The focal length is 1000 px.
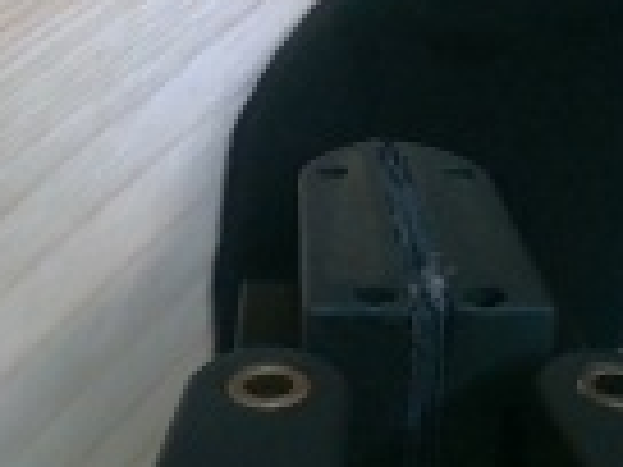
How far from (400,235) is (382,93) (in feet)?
0.226

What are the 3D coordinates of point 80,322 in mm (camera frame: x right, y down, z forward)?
(-32, 12, 137)

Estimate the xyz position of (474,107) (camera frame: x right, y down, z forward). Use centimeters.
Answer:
(2.6, -2.0, 15.8)

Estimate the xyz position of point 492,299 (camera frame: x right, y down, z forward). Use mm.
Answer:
(15, 5, 81)

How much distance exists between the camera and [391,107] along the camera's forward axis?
0.504ft

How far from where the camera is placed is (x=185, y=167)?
5.83 inches

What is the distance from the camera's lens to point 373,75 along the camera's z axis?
15.6 centimetres

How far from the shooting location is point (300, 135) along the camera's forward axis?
0.478 ft

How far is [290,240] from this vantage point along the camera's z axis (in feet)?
0.454

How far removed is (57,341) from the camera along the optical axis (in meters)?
0.135

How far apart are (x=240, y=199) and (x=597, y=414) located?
79 millimetres

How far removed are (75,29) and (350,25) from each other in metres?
0.044

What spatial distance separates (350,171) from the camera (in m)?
0.102

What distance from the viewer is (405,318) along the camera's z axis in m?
0.078

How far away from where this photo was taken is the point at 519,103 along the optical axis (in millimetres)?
161

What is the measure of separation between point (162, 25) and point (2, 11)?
25 mm
